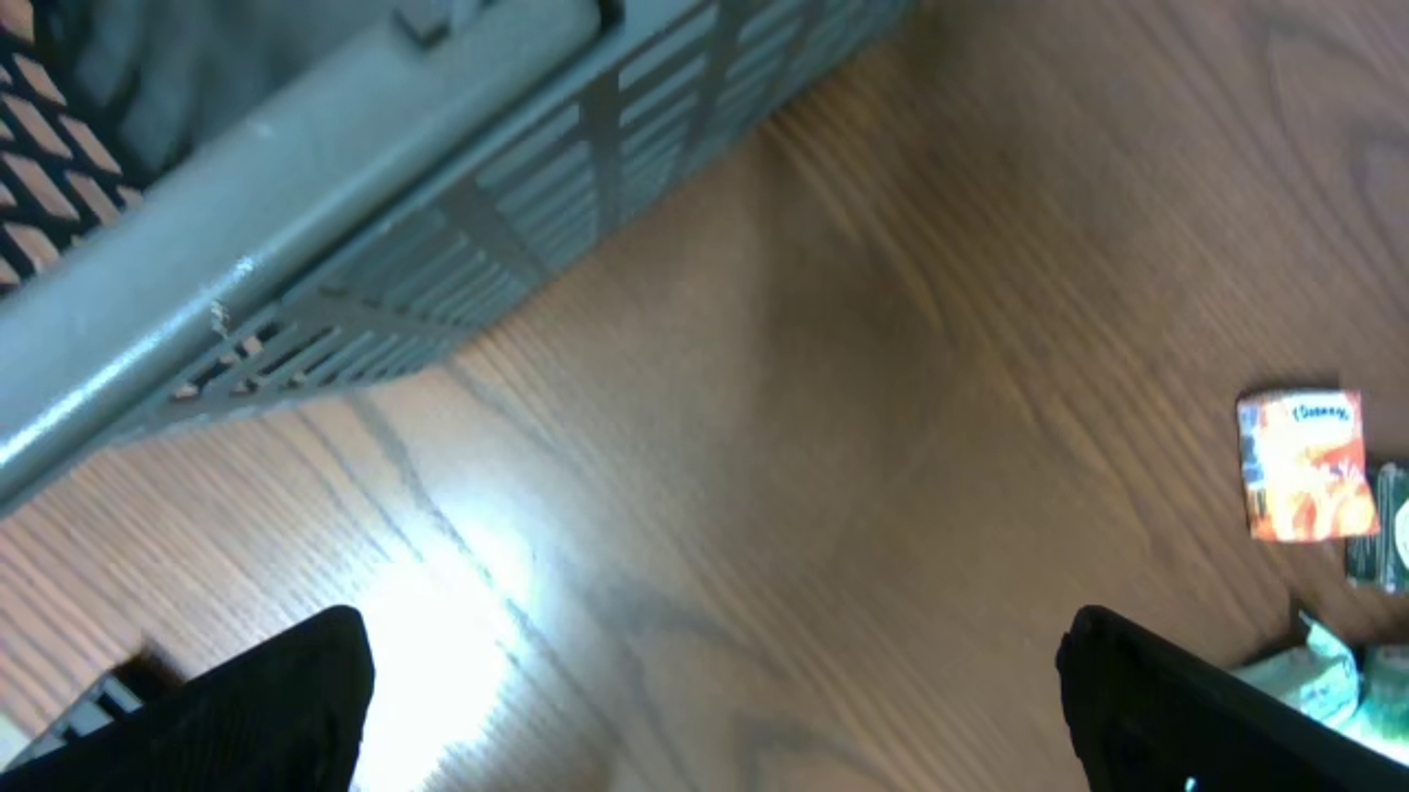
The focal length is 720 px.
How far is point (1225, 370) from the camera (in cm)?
38.3
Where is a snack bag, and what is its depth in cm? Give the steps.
Pixel: (1300, 425)
Edge pixels: (1295, 392), (1316, 540)
Apparent span = √((1316 - 1295)² + (540 - 392)²) = 149 px
True span ≈ 7.6 cm
Depth = focal length × true span / apparent span = 720 × 7.6 / 149 = 36.7 cm
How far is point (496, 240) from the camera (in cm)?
19.3
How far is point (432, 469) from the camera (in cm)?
34.7
